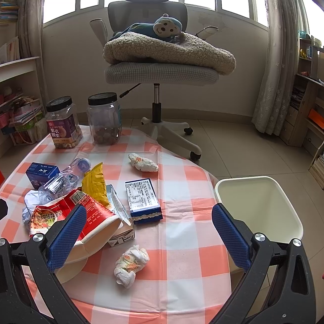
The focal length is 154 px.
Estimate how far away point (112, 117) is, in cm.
44.8
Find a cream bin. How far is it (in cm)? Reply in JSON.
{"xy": [259, 207], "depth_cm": 38.6}
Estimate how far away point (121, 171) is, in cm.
39.7
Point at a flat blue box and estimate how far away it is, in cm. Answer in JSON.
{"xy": [143, 199], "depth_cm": 29.8}
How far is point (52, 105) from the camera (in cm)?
38.7
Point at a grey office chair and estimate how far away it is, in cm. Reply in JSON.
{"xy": [160, 72], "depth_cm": 46.4}
